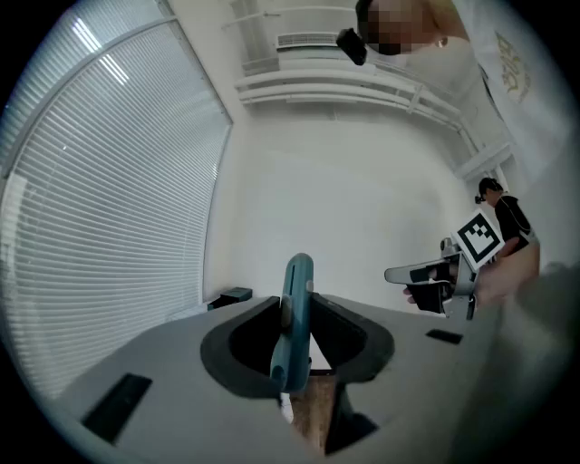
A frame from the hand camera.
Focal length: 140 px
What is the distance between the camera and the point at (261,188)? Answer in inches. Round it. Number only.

47

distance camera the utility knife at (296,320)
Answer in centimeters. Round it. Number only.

9

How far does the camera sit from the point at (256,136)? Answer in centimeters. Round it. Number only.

134

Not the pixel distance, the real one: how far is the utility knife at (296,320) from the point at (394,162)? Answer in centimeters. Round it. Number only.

162

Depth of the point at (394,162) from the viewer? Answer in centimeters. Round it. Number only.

109

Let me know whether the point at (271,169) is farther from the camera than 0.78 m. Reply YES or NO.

YES.

